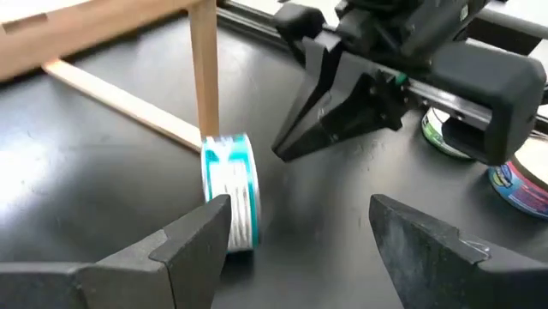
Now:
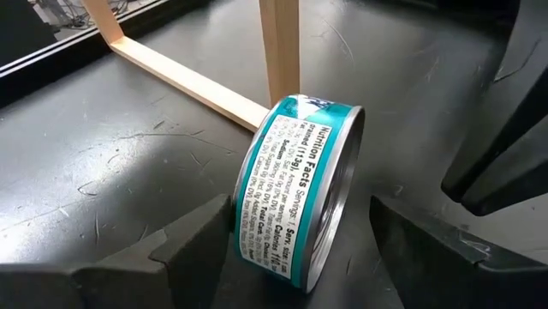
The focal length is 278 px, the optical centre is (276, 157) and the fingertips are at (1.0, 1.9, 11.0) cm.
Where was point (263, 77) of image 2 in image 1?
[191, 101]
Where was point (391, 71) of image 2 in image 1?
[285, 104]
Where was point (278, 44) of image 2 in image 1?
[205, 87]
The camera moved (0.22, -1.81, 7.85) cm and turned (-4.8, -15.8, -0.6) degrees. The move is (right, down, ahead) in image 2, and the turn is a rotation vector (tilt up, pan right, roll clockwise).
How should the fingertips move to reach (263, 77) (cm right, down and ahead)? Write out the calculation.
Match in image 1: (191, 101)
Lens distortion: small
Corrected for the turn = (191, 101) rotated by (4.8, 15.8, 0.6) degrees = (270, 79)
Shift in x = 270 − 263 = 7 px, too small to triangulate
Depth by eye ≈ 25.6 cm
Right of the camera = (x − centre x) × depth ÷ focal length = (263 − 276) × 25.6 ÷ 278 = -1.2 cm
Down from the camera = (y − centre y) × depth ÷ focal length = (77 − 157) × 25.6 ÷ 278 = -7.4 cm
Offset = (right, down, depth) − fingertips = (-1.2, -7.4, 25.6) − (1.0, 1.9, 11.0) = (-2.2, -9.3, 14.6) cm
Between the fingers? no
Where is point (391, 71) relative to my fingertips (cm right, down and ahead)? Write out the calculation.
Match in image 1: (285, 104)
Lens distortion: small
Corrected for the turn = (285, 104) rotated by (4.8, 15.8, 0.6) degrees = (366, 76)
Shift in x = 366 − 391 = -25 px
Pixels from centre = 366 − 276 = 90 px
Depth = (focal length × move right − pixels from centre × move ahead) ÷ shift = (278 × 0.22 − 90 × 7.85) ÷ (-25) = (61.16 − 706.5) ÷ (-25) = -645.34 ÷ (-25) = 25.8 cm
Right of the camera = (x − centre x) × depth ÷ focal length = (391 − 276) × 25.8 ÷ 278 = 10.7 cm
Down from the camera = (y − centre y) × depth ÷ focal length = (71 − 157) × 25.8 ÷ 278 = -8.0 cm
Offset = (right, down, depth) − fingertips = (10.7, -8.0, 25.8) − (1.0, 1.9, 11.0) = (9.7, -9.9, 14.8) cm
Between the fingers? no
